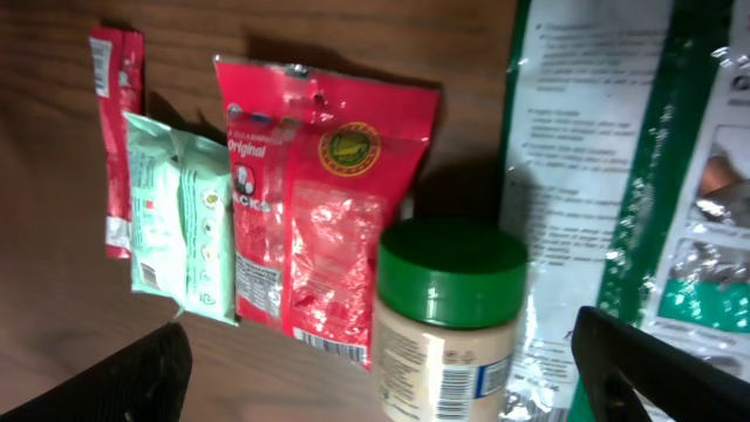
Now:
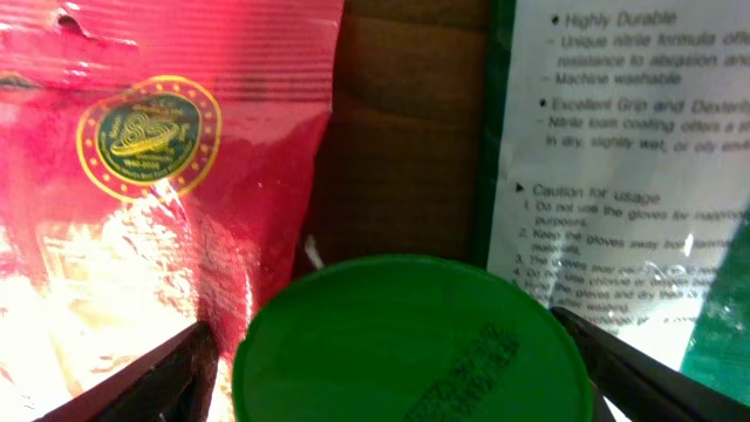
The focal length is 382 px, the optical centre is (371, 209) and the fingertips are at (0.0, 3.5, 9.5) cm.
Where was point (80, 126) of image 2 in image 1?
[320, 141]
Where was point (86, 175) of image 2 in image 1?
[320, 161]
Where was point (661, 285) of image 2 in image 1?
[585, 239]
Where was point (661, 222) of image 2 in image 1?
[580, 204]
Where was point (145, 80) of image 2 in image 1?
[348, 123]
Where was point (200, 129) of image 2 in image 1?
[371, 146]
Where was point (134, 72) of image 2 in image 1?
[343, 119]
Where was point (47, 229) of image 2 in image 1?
[298, 183]
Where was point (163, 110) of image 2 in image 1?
[355, 137]
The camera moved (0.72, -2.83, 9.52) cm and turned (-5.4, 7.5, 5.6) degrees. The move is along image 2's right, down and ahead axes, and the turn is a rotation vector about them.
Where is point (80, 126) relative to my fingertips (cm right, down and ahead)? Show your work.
In image 1: (320, 141)
Lens distortion: small
Without the rotation = (320, 141) rotated by (5.4, -7.5, -5.6) degrees = (258, 109)
Parallax in x = 258 - 80 = 178 px
Pixels from centre = 258 - 371 = -113 px
Depth = (focal length * move right - pixels from centre * move ahead) / parallax = (382 * 0.72 - (-113) * 9.52) / 178 = (275.04 - (-1075.76)) / 178 = 1350.8 / 178 = 7.6 cm
Right of the camera = (x - centre x) * depth / focal length = (80 - 371) * 7.6 / 382 = -5.8 cm
Down from the camera = (y - centre y) * depth / focal length = (126 - 209) * 7.6 / 382 = -1.7 cm
From the fingertips = (right, down, depth) - fingertips = (-5.8, -1.7, 7.6) - (0.0, 3.5, 9.5) = (-5.8, -5.2, -1.9) cm
Between the fingers? no
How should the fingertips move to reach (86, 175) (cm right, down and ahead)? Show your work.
In image 1: (320, 161)
Lens distortion: small
Without the rotation = (320, 161) rotated by (5.4, -7.5, -5.6) degrees = (260, 130)
Parallax in x = 260 - 86 = 174 px
Pixels from centre = 260 - 371 = -111 px
Depth = (focal length * move right - pixels from centre * move ahead) / parallax = (382 * 0.72 - (-111) * 9.52) / 174 = (275.04 - (-1056.72)) / 174 = 1331.76 / 174 = 7.7 cm
Right of the camera = (x - centre x) * depth / focal length = (86 - 371) * 7.7 / 382 = -5.7 cm
Down from the camera = (y - centre y) * depth / focal length = (175 - 209) * 7.7 / 382 = -0.7 cm
From the fingertips = (right, down, depth) - fingertips = (-5.7, -0.7, 7.7) - (0.0, 3.5, 9.5) = (-5.7, -4.2, -1.8) cm
Between the fingers? no
